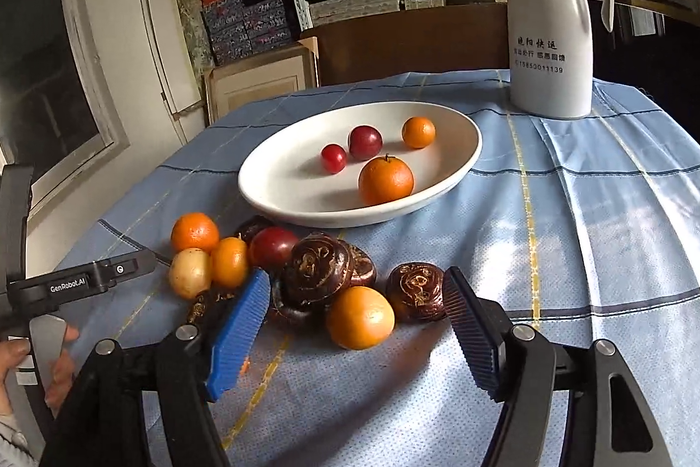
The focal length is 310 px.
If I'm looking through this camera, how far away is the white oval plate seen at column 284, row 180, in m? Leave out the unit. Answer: 0.338
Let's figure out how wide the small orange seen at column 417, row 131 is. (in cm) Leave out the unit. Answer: 3.8
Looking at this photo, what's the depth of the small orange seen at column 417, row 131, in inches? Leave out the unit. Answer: 12.8
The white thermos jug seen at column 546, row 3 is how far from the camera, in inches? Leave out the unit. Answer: 11.6
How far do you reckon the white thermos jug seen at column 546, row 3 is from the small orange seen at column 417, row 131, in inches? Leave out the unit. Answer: 10.6
